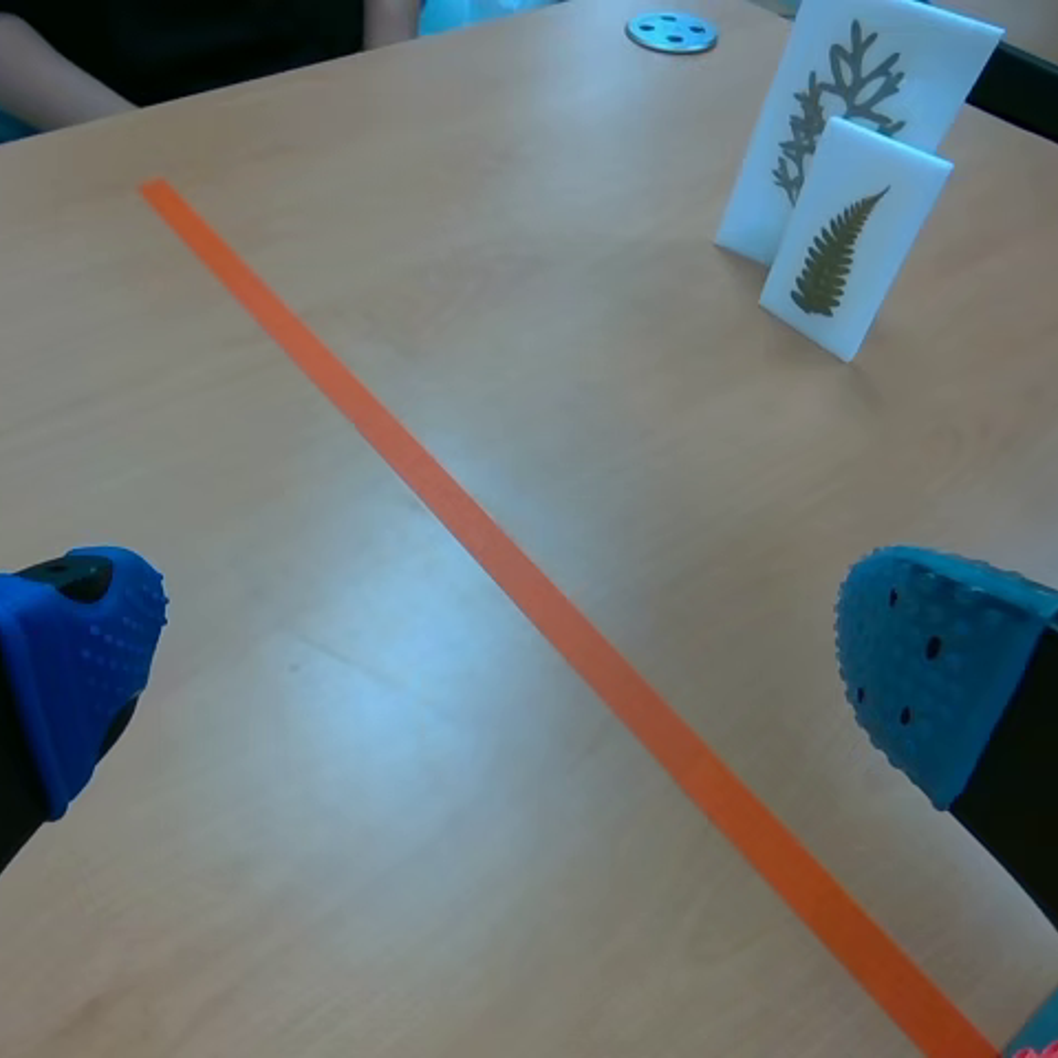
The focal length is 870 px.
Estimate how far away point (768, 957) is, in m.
0.28
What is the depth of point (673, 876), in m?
0.29
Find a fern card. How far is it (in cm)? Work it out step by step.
Location: (845, 232)
Opposite edges: (806, 333), (892, 139)
Size in the image = √((892 − 806)² + (333 − 139)²) = 212 px
Physical size ≈ 10.2 cm
Distance from the camera = focal length × physical size ÷ size in the image = 870 × 10.2 ÷ 212 = 41.9 cm
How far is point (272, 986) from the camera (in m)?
0.27
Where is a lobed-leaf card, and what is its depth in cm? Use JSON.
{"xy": [856, 87], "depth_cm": 43.6}
